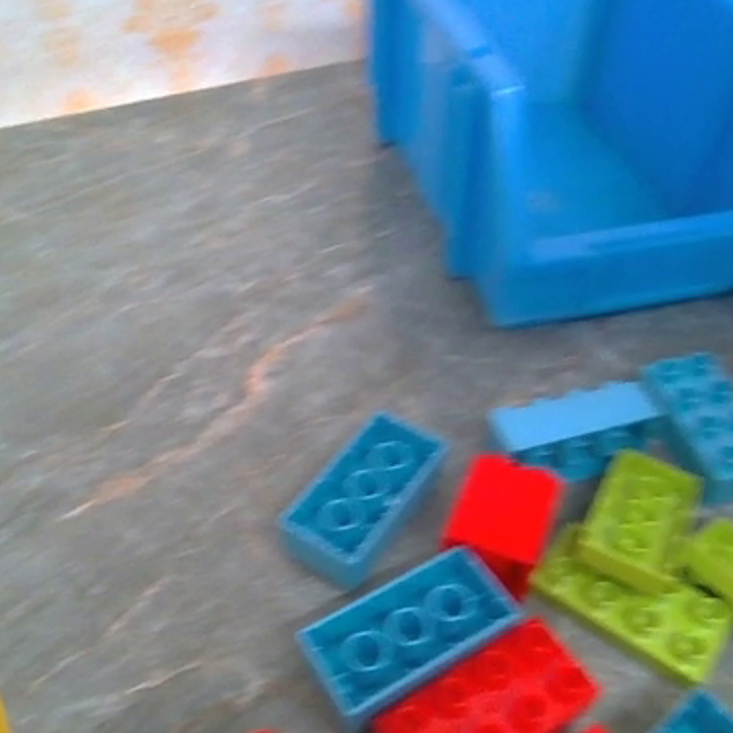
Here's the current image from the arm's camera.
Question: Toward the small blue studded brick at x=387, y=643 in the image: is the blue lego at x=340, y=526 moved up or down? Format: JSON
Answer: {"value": "down"}

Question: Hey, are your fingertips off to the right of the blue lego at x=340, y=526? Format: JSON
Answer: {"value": true}

